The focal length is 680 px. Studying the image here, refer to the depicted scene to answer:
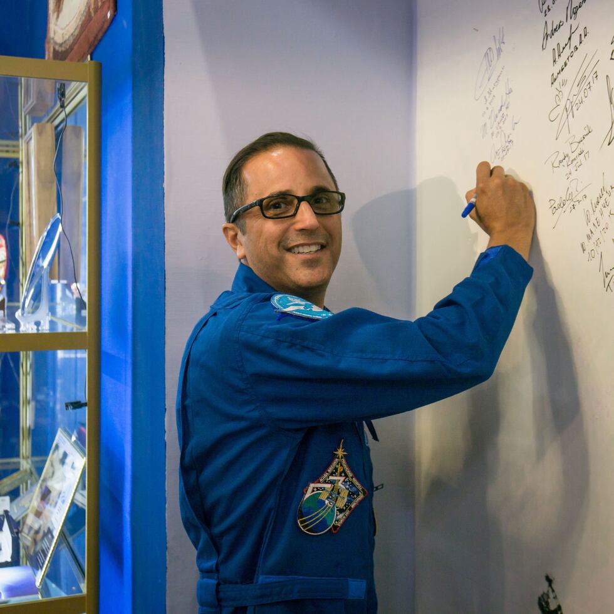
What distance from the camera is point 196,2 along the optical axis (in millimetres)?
1500

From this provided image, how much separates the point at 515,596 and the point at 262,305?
0.77 m

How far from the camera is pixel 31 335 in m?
1.49

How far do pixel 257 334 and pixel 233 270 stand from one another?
20.0 inches

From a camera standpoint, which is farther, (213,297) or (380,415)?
(213,297)

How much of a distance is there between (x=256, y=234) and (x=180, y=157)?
33 centimetres

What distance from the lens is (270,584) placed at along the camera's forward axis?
1123mm

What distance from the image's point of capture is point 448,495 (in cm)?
156

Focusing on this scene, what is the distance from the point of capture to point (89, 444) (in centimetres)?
153

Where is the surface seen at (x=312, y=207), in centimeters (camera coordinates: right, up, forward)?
(1, 19, 130)

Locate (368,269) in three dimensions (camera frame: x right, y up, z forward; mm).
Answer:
(154, 94, 1704)

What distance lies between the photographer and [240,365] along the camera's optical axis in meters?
1.10

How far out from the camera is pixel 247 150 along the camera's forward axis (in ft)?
4.34

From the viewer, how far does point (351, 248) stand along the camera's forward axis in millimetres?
1692

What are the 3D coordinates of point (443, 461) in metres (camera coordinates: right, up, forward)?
(0.32, -0.36, 1.59)

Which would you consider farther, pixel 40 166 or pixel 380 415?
pixel 40 166

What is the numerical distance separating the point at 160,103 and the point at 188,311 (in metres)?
0.46

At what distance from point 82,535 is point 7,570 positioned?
222 mm

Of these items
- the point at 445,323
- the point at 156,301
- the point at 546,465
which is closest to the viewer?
the point at 445,323

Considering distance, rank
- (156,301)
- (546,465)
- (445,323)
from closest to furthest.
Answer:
1. (445,323)
2. (546,465)
3. (156,301)

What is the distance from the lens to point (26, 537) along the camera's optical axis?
5.46ft

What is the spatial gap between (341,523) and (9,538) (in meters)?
0.97

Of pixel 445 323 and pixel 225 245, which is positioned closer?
pixel 445 323
